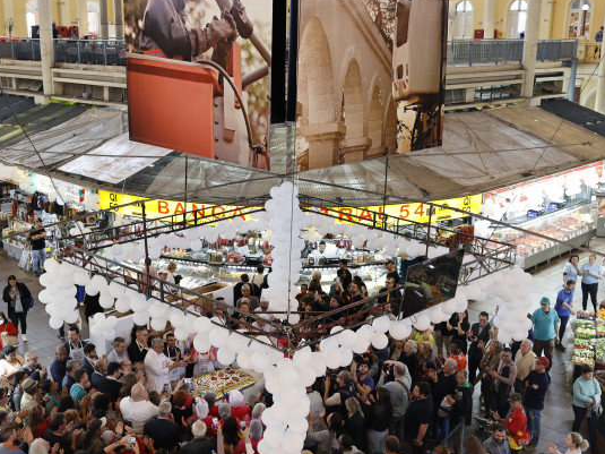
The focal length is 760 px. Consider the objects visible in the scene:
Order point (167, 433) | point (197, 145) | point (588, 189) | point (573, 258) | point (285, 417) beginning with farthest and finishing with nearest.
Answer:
point (588, 189), point (573, 258), point (197, 145), point (167, 433), point (285, 417)

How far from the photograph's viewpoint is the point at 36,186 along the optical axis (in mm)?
15155

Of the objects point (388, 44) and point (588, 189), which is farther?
point (588, 189)

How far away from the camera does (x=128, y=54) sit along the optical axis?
974cm

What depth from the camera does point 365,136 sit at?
936cm

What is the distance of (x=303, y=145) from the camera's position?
872 cm

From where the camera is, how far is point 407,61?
9668 mm

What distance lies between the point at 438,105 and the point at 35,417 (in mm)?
6458

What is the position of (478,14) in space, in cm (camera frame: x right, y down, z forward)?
(766, -925, 3390)

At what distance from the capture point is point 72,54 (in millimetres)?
19948

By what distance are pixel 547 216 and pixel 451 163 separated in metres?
5.03

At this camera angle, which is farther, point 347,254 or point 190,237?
point 347,254

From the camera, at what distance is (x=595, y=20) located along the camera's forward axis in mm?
30405

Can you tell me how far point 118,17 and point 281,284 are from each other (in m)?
19.1

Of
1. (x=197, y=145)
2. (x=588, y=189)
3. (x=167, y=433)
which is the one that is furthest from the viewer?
(x=588, y=189)

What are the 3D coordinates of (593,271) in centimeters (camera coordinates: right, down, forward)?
(524, 80, 1406)

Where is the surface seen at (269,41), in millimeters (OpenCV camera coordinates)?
(-355, -1992, 8244)

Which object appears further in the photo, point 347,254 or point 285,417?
point 347,254

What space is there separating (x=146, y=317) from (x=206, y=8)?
3.49 m

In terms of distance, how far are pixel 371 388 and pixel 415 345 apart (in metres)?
1.09

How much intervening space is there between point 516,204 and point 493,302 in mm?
1999

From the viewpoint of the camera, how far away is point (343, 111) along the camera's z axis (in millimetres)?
8923

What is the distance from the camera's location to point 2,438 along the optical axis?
744cm
